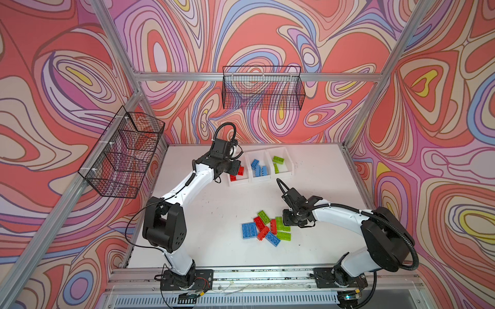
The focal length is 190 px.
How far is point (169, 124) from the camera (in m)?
1.16
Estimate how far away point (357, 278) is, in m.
0.74
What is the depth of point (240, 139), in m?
1.26
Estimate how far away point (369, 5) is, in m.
0.74
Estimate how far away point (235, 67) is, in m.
0.92
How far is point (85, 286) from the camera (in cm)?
64.2
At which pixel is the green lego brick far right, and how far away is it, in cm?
(276, 159), 113.0 cm
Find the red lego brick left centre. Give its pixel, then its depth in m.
(241, 169), 1.094 m
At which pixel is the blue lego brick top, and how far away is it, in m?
(254, 162), 1.106 m
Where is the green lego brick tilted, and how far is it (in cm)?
(265, 220), 89.4 cm
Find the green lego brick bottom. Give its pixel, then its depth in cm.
(282, 236), 85.1 cm
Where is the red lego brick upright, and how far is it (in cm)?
(273, 225), 86.5 cm
